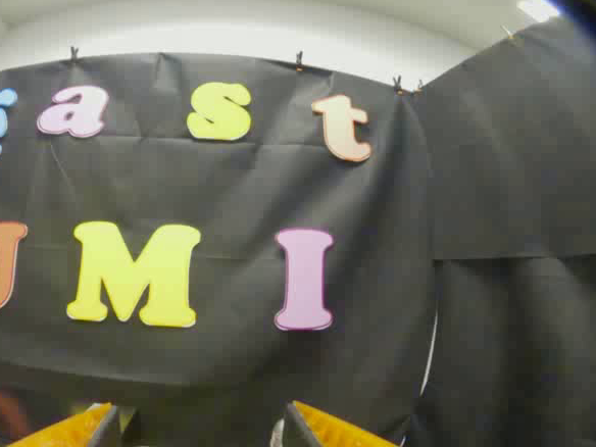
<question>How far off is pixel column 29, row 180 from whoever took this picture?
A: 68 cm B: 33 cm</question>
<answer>A</answer>
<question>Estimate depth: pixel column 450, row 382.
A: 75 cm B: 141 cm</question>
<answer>A</answer>
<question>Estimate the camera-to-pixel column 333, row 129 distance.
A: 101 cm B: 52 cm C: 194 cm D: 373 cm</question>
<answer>A</answer>
